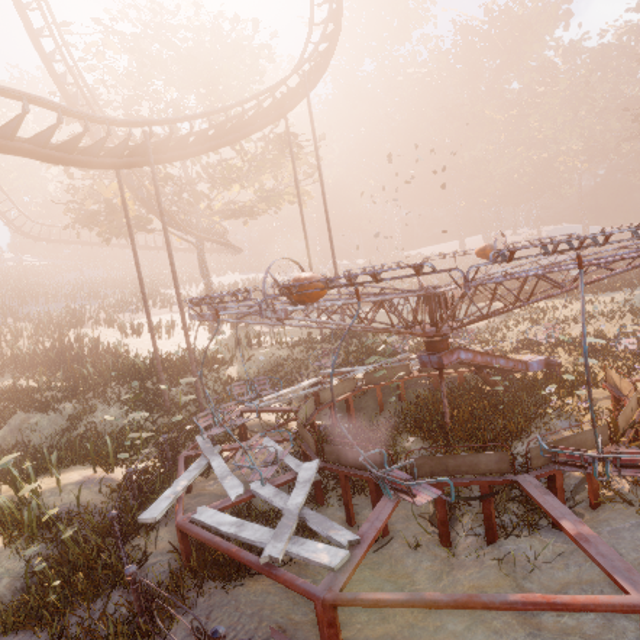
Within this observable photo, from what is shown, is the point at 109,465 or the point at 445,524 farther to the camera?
the point at 109,465

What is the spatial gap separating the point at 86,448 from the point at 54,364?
11936 millimetres

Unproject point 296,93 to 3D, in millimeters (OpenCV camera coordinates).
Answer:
(-1009, -9643, 20035)

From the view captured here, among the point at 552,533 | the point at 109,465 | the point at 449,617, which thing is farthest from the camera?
the point at 109,465

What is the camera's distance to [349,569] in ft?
17.5

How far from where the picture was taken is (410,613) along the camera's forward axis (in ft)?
20.0

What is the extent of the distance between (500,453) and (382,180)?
7219cm

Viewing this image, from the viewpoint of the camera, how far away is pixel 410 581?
22.3 ft

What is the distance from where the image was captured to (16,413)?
16964 millimetres

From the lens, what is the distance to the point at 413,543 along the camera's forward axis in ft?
25.1

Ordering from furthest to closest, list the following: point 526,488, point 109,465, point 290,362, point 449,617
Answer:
point 290,362
point 109,465
point 526,488
point 449,617

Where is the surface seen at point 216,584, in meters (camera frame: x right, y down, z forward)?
(-1.56, 4.00, 6.91)

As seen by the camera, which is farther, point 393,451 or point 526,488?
point 393,451

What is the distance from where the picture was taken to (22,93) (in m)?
11.4

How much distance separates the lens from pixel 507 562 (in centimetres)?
648

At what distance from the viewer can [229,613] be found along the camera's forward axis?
6.24m

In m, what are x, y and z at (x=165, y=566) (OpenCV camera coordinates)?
(-2.49, 4.01, 7.42)

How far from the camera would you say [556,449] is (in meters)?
5.47

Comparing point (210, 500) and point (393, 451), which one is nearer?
point (210, 500)

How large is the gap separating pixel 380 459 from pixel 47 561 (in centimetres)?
640

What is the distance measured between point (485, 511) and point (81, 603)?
241 inches

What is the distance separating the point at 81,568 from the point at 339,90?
77764 millimetres

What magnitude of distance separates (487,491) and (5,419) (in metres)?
17.9
